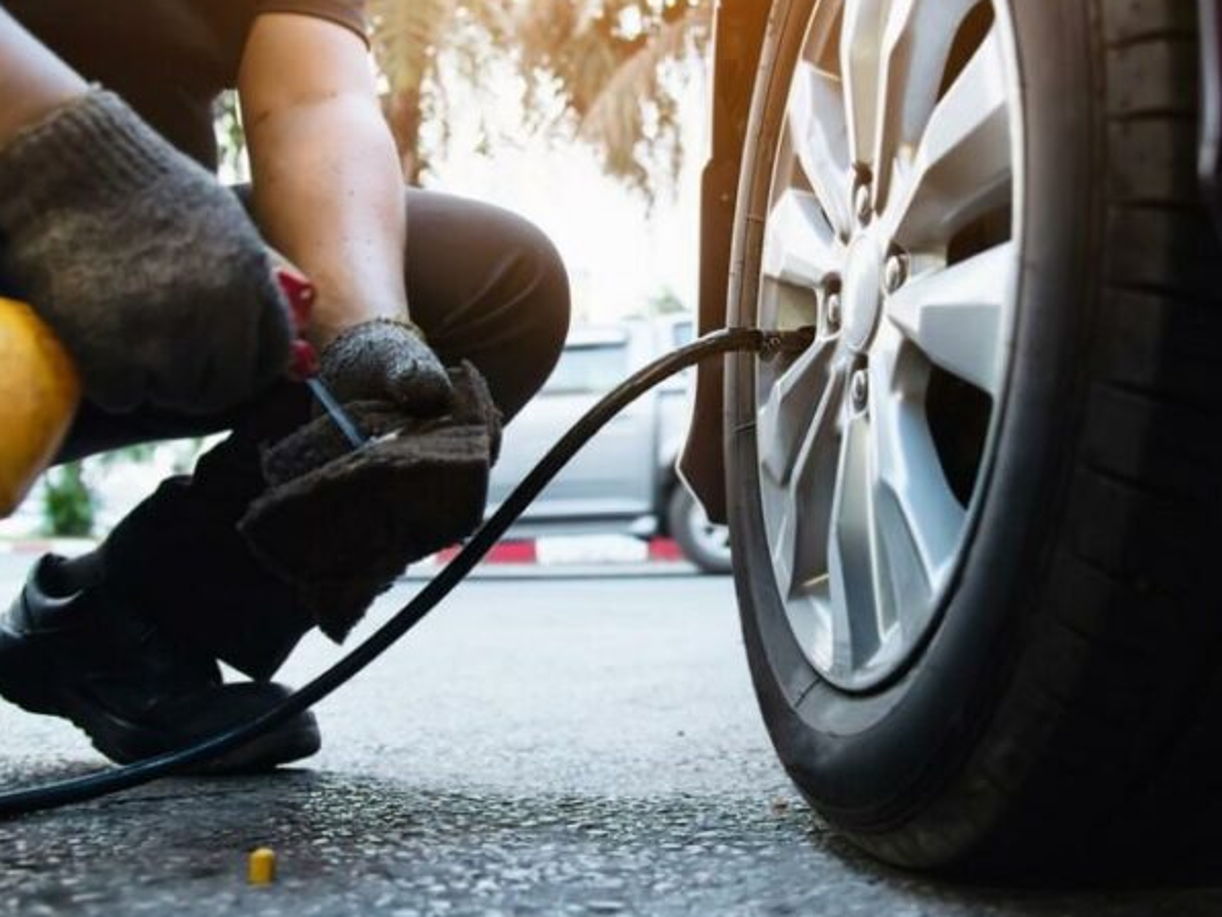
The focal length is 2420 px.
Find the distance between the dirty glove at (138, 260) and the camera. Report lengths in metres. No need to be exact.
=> 1.21 m
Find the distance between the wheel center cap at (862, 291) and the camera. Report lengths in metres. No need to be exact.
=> 1.36 m
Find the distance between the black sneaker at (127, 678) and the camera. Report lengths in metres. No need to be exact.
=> 1.63 m
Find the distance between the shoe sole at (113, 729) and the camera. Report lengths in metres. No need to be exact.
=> 1.62 m
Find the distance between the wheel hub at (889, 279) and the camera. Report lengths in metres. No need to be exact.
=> 1.33 m
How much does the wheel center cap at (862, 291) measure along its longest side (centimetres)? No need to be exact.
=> 6 cm
